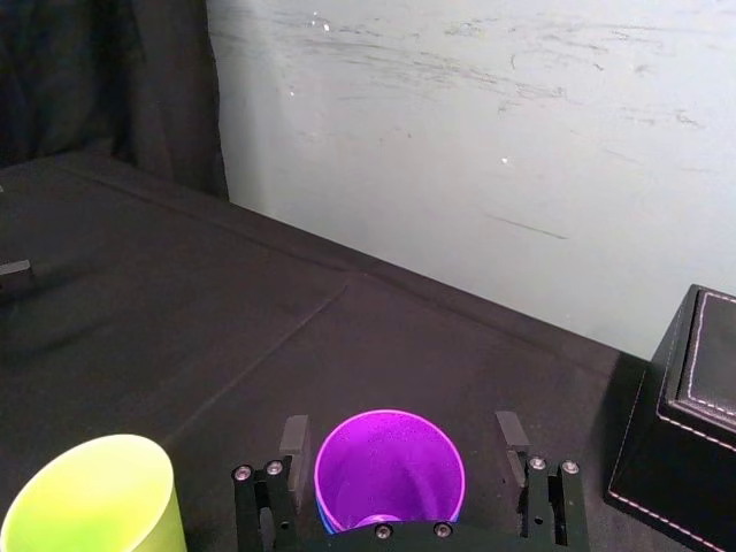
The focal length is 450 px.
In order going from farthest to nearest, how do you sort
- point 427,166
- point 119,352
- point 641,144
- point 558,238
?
point 427,166 > point 558,238 > point 641,144 > point 119,352

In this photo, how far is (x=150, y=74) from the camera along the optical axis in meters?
0.73

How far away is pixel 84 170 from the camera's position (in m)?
0.67

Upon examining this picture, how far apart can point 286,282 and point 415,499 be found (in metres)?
0.27

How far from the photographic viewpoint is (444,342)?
0.39 m

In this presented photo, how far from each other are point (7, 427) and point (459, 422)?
0.32 metres

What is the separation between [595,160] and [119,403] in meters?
0.57

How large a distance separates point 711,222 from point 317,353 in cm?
48.1

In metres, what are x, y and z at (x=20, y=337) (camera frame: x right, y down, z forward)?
(-0.302, 0.047, 0.385)

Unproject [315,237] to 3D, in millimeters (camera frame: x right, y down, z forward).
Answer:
(-67, -54, 531)

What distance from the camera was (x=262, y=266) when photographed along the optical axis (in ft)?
1.58

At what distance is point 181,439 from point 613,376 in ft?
1.09

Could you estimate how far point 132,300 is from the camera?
0.43 meters

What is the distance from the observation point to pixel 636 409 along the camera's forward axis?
303 millimetres

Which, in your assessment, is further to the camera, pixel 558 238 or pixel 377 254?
pixel 377 254

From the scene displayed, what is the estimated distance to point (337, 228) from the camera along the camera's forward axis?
2.943ft

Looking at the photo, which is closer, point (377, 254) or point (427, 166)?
point (427, 166)

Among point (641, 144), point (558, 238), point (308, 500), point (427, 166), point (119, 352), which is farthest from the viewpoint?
point (427, 166)

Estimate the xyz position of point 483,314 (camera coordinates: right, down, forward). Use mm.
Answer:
(103, 29, 422)

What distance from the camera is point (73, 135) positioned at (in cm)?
71.6

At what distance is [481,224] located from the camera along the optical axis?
0.70 m

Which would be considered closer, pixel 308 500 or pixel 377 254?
pixel 308 500

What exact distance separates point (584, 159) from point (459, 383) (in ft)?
1.24
